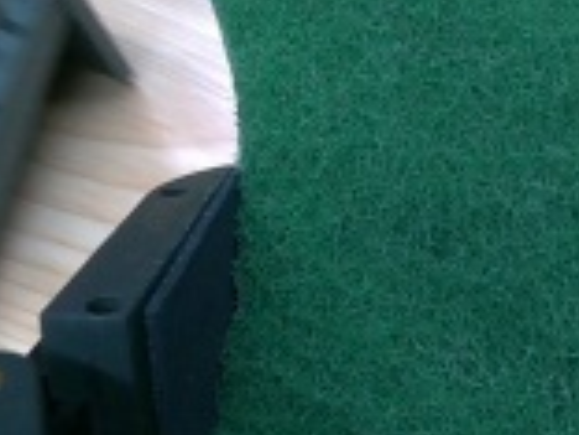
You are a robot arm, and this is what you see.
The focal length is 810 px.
Question: Determine the distance from pixel (465, 310) to pixel (165, 1). Give it in mm.
Answer: 186 mm

Question: distance camera pixel (27, 314)
Give it in mm.
Answer: 214 mm

Question: Checking: how far is pixel (447, 198) from my camera right now in mm?
Answer: 87 mm

Question: Give me the range from the camera to pixel (165, 1). Give it in mm.
Answer: 246 mm

Question: In three-dimensional space, how far apart are pixel (502, 172) and pixel (191, 72) in mm?
Answer: 159 mm

Question: Which is closer to where the photo was taken from, pixel (502, 172) or pixel (191, 72)?
Answer: Pixel (502, 172)

Question: Along the viewing direction, how far away is pixel (428, 27) in mm?
Answer: 93 mm

Question: What's the camera's distance to pixel (465, 310) in mm?
Answer: 84 mm

